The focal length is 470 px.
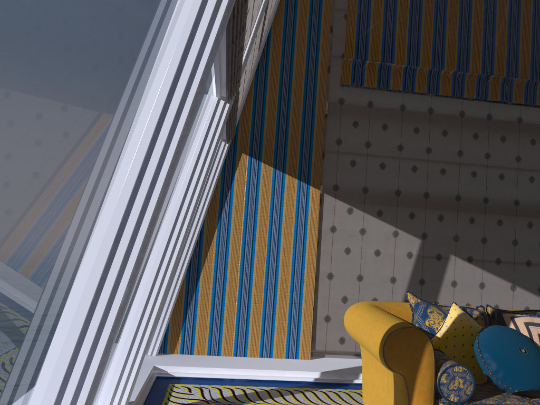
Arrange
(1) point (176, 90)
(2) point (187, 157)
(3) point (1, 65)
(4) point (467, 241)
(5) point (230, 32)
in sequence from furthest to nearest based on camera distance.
(3) point (1, 65) > (2) point (187, 157) > (4) point (467, 241) > (5) point (230, 32) > (1) point (176, 90)

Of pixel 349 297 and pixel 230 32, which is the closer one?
pixel 230 32

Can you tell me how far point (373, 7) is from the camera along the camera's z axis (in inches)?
188

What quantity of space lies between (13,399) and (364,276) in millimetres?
19487

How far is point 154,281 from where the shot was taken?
9.90 ft

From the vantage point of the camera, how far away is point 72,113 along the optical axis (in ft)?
70.4

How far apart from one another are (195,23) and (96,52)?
2305cm

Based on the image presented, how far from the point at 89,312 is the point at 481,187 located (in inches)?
175

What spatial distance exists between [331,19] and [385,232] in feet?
7.65

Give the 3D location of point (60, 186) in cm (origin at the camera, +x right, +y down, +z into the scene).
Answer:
(-977, -92, 2085)

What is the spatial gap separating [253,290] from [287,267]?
0.41 m

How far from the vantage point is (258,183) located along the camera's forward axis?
15.3 feet

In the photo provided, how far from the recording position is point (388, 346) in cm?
260

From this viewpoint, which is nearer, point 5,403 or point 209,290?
point 209,290

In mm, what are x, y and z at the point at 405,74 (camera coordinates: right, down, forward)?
(1303, -1389, 4871)

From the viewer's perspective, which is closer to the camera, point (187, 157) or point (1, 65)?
point (187, 157)

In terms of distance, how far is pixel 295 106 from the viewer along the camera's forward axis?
4.76 metres

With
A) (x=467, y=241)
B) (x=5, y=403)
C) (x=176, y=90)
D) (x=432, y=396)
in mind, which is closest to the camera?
(x=176, y=90)

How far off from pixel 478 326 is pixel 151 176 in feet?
7.97

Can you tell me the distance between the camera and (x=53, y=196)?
2074cm

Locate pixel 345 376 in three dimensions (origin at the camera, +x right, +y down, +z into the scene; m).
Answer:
(0.60, 1.54, 4.25)

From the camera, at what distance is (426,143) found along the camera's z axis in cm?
493

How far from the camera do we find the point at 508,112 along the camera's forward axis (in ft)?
16.6
